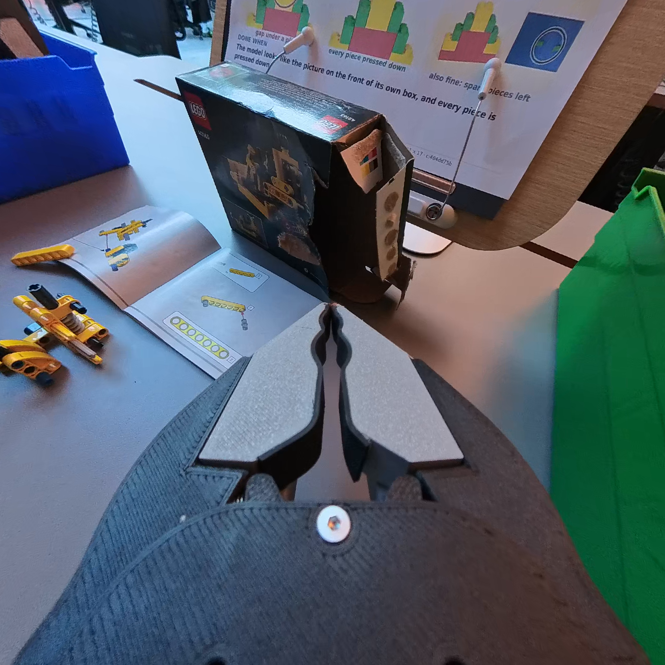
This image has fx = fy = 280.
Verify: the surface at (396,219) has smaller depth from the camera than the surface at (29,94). yes
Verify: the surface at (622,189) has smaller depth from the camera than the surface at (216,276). no
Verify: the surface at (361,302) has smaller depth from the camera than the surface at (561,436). no
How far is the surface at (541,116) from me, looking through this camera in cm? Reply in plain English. 17.6 centimetres.
